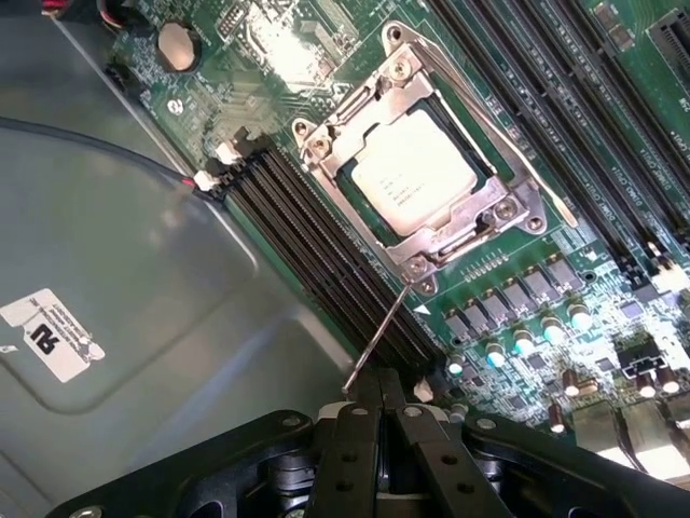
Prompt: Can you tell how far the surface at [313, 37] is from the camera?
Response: From the viewpoint of this photo, the surface at [313, 37] is 17.8 cm away.

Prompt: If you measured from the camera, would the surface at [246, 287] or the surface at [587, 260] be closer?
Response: Between the surface at [587, 260] and the surface at [246, 287], the nearer to the camera turns out to be the surface at [587, 260].

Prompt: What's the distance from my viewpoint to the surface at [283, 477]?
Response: The camera is separated from the surface at [283, 477] by 9.9 cm.

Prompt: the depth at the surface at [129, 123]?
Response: The surface at [129, 123] sits 21.3 cm from the camera.

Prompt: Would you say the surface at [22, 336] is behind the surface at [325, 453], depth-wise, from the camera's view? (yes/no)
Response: yes

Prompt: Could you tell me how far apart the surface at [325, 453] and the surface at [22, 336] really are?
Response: Measured point to point, the surface at [325, 453] and the surface at [22, 336] are 10.8 cm apart.

